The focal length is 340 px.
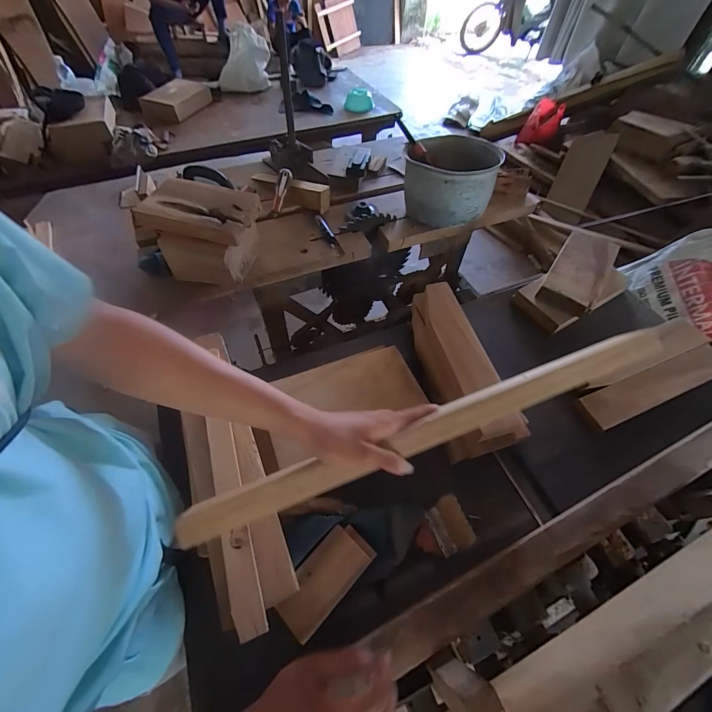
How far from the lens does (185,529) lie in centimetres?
34.6

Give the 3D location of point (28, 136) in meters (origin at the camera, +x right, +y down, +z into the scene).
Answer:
(-1.465, -0.981, 1.514)

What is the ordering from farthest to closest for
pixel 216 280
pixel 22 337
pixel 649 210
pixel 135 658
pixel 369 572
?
pixel 649 210
pixel 216 280
pixel 369 572
pixel 135 658
pixel 22 337

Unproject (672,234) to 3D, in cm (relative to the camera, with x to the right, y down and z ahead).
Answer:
(187.3, -72.0, 200.2)

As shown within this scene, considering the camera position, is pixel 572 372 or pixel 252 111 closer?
pixel 572 372

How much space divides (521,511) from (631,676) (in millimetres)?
271

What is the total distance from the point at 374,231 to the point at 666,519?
2.893 feet

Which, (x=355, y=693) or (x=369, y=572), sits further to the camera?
(x=369, y=572)

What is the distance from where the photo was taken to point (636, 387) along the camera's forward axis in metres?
0.703

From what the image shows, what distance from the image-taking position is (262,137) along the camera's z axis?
1680 millimetres

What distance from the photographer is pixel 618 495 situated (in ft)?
1.801

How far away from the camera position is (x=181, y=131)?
1.723 metres

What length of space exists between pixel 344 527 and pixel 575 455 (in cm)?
44.8

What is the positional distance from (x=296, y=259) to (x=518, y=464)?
636mm

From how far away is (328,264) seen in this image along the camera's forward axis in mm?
817

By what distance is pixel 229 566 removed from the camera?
415 millimetres

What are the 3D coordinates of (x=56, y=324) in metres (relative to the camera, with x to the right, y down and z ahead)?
(-0.246, -0.026, 0.278)

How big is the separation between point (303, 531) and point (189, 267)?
56.3cm

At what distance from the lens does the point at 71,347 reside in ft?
1.038

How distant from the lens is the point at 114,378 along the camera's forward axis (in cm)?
34.0

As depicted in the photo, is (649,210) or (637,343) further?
(649,210)

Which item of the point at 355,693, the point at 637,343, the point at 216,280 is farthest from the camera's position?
the point at 216,280

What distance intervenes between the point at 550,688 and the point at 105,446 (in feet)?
1.698
